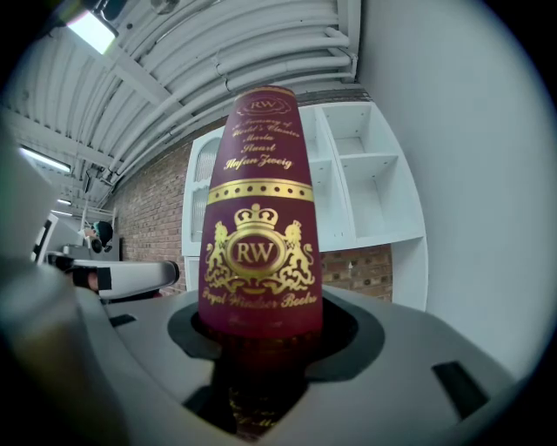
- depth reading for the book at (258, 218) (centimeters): 5.1
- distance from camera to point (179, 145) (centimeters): 120.2
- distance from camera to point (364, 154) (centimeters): 41.1
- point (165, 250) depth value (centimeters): 98.4
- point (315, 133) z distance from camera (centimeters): 64.2
